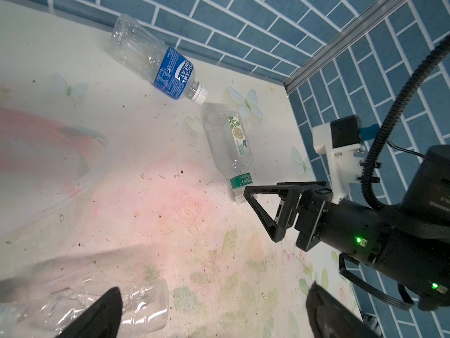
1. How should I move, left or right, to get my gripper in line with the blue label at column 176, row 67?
Left.
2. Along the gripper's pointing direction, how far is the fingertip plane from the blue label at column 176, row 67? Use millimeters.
291 mm.
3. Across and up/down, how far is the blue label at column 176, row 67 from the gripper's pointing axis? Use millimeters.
Left: 56 mm, then up: 109 mm.
